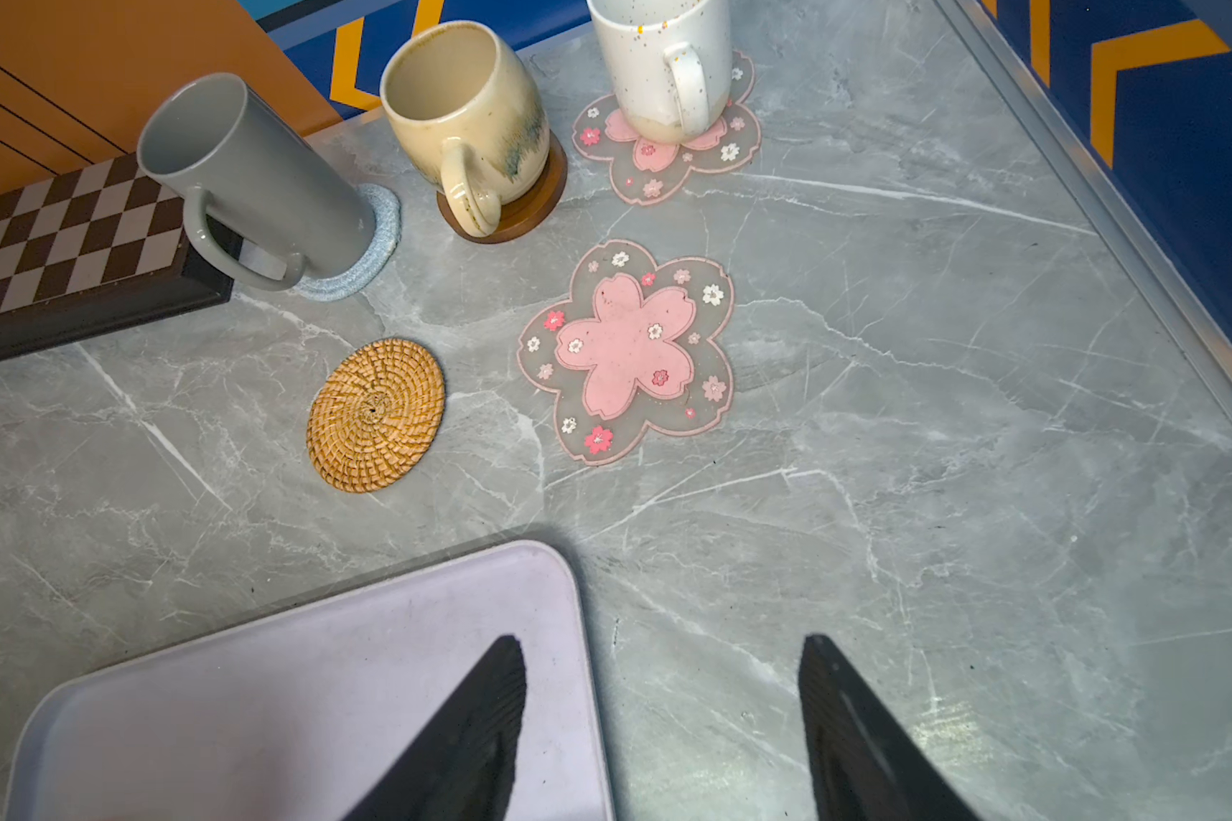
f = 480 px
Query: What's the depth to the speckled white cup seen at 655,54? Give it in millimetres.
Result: roughly 299 millimeters
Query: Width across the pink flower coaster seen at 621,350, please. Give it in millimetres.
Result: roughly 146 millimeters
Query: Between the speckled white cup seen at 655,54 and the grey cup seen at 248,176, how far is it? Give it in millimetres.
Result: roughly 271 millimeters
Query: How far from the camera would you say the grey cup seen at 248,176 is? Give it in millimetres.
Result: roughly 311 millimeters
